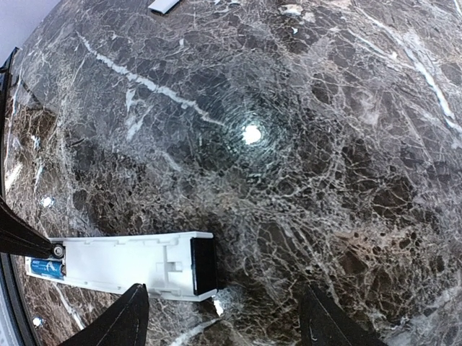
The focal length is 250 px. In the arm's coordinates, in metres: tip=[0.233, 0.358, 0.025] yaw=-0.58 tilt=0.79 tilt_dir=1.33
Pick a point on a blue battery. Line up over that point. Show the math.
Blue battery: at (45, 269)
Where the gripper would land: (235, 292)
Offset right in the image ≈ -0.120 m
Offset up in the image ≈ -0.001 m
Image right, in the arm's axes = (cos(yaw), sin(yaw)) = (cos(-0.58), sin(-0.58)) = (0.836, -0.548)
Image up, in the arm's axes = (-sin(yaw), cos(yaw)) = (0.548, 0.836)
Move = offset right * image right + offset up * image up = -0.120 * (0.836, -0.548) + (-0.001) * (0.548, 0.836) = (-0.101, 0.065) m
Target = tip + move = (0.233, 0.358) + (-0.101, 0.065) = (0.132, 0.423) m
Distance to move = sqrt((-0.101)^2 + 0.065^2) = 0.120 m
Lined up before the move (within 0.02 m)? 0.120 >= 0.02, so no
